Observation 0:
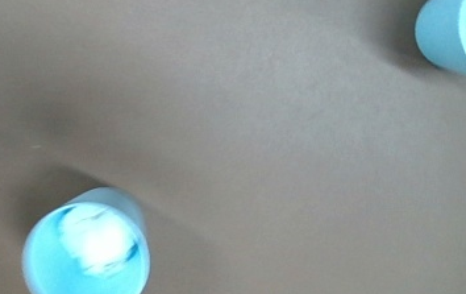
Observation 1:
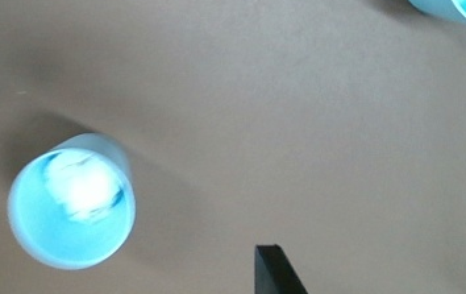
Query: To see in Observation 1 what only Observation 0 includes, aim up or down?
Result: Up
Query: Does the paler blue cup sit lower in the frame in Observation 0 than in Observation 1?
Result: Yes
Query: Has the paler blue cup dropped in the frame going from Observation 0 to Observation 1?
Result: No
